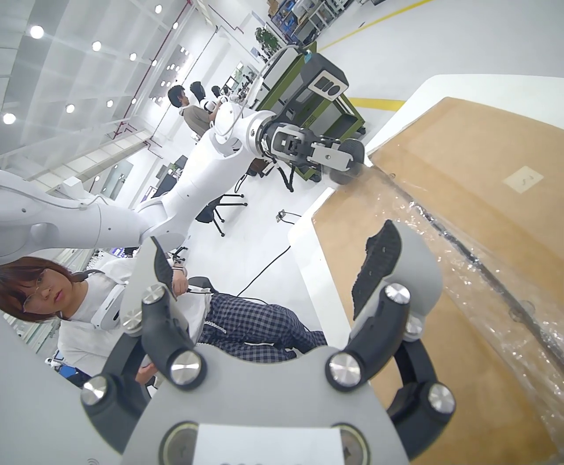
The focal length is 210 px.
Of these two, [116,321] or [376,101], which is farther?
[376,101]

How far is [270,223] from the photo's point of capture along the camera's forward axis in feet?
7.508

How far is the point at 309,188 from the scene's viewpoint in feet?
6.694

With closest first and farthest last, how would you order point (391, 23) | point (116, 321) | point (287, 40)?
1. point (116, 321)
2. point (391, 23)
3. point (287, 40)

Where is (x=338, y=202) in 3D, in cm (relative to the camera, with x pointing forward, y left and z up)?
(31.2, -9.5, 3.6)

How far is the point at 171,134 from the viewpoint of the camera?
17.068ft

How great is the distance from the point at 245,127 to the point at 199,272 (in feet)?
9.958

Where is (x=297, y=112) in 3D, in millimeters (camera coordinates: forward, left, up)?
(1722, -190, 944)

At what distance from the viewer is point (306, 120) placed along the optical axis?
1579 mm

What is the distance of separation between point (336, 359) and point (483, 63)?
77.91 inches

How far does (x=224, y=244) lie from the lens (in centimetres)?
294.7

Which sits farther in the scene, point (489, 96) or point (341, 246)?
point (489, 96)

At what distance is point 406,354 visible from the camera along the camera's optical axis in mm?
72

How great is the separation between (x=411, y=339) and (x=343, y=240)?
201 mm

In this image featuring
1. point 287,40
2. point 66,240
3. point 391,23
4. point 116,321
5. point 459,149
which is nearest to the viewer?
point 459,149

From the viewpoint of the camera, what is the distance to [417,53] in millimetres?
1714

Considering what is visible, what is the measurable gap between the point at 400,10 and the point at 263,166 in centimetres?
269.9

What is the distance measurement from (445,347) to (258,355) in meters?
0.747

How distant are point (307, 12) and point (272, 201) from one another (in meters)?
4.663

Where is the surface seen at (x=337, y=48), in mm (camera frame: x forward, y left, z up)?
(3522, -1131, 3150)

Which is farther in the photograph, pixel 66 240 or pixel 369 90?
pixel 369 90

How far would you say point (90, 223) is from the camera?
1.169ft

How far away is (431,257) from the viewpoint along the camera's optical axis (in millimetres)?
78
